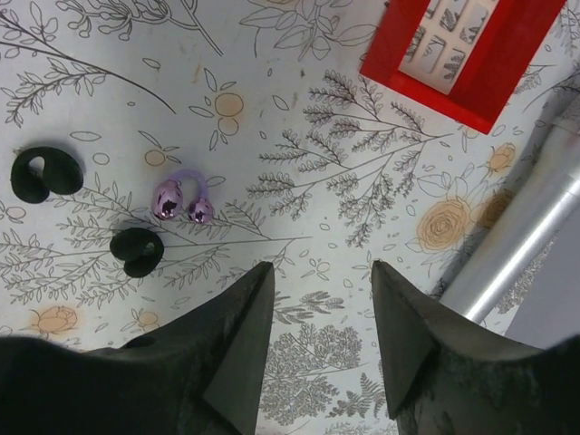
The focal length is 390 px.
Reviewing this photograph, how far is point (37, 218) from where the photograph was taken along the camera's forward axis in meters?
0.19

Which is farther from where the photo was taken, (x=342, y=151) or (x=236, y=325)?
(x=342, y=151)

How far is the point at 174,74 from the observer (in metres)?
0.17

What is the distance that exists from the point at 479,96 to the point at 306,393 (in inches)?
9.52

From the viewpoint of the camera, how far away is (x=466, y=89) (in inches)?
7.93

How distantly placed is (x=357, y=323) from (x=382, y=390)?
0.300 ft

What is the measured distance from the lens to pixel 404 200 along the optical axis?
23.4 cm

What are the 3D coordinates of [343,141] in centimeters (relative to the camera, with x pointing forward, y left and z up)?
(20.6, -2.8, 4.0)

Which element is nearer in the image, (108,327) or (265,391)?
(108,327)

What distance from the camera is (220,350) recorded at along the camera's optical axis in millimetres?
76

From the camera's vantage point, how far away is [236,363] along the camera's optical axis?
8.7 cm

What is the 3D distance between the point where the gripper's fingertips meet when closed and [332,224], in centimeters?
8.4

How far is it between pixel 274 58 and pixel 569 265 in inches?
11.37

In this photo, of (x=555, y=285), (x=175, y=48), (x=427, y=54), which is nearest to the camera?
(x=175, y=48)

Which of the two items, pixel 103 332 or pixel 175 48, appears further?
pixel 103 332

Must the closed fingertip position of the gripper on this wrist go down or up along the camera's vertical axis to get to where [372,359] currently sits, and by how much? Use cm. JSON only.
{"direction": "down", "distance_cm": 9.1}

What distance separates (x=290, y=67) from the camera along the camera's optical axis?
18.2cm

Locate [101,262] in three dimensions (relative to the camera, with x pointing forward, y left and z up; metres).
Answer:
(0.207, 0.095, -0.023)

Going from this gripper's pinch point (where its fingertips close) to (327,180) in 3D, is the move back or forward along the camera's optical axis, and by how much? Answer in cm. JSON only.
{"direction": "forward", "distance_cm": 6.7}

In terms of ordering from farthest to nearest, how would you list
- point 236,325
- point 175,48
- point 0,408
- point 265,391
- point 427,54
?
point 265,391 > point 427,54 > point 175,48 > point 236,325 > point 0,408

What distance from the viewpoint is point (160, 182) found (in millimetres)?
194

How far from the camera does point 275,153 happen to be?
20.1 cm

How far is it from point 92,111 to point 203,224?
69 mm

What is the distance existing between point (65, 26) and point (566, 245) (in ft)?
1.15

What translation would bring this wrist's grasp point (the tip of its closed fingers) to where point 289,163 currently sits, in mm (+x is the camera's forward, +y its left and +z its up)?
(56, 12, 48)

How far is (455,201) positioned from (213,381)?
8.45 inches

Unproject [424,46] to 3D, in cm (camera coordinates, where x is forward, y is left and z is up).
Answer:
(18.9, -6.7, 8.5)
